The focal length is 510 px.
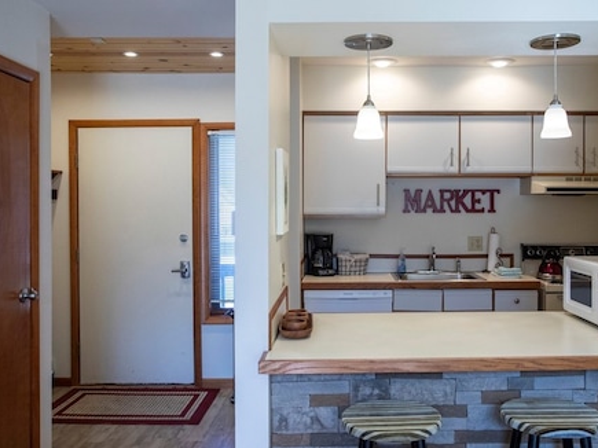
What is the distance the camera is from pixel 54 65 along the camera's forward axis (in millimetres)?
3879

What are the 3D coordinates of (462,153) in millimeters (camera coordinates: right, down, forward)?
(1195, -516, 3641)

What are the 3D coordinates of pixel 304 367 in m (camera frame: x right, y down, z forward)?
(0.02, 0.50, 1.80)

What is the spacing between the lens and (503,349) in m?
1.85

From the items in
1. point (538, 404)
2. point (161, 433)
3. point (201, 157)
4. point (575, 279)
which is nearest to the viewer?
point (538, 404)

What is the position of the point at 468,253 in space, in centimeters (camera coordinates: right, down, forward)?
(134, 23, 396)

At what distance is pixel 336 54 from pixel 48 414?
2320 millimetres

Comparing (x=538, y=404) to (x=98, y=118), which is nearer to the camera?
(x=538, y=404)

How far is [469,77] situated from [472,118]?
30 centimetres

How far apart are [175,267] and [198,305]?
1.14ft

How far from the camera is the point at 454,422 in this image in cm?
193

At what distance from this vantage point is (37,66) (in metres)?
2.63

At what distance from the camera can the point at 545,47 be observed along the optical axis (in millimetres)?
2101

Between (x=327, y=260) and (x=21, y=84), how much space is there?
2223 mm

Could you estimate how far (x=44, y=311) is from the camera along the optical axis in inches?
106

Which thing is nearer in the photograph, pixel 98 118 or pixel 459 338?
pixel 459 338

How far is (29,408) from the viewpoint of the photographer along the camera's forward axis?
8.53ft

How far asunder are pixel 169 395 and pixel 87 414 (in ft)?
1.82

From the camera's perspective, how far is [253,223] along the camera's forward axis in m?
1.91

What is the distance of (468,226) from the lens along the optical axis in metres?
3.96

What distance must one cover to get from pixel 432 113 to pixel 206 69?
5.61 feet

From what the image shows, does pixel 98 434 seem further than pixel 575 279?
Yes

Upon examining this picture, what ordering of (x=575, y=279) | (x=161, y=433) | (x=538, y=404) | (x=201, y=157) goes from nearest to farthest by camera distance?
(x=538, y=404) < (x=575, y=279) < (x=161, y=433) < (x=201, y=157)
